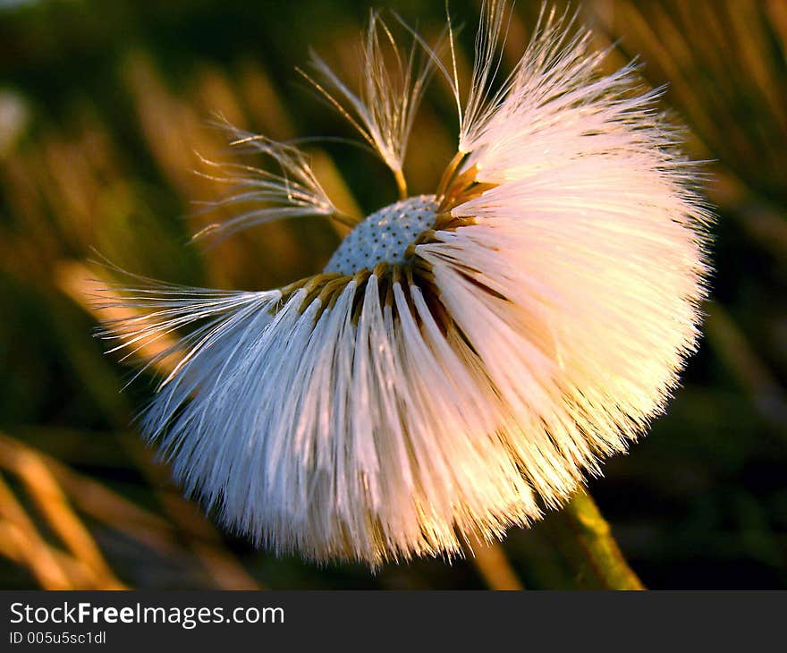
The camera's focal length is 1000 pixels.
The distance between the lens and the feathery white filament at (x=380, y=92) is 7.0 centimetres.
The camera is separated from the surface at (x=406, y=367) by 5.3 centimetres.
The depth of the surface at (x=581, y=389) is 5.2 centimetres.
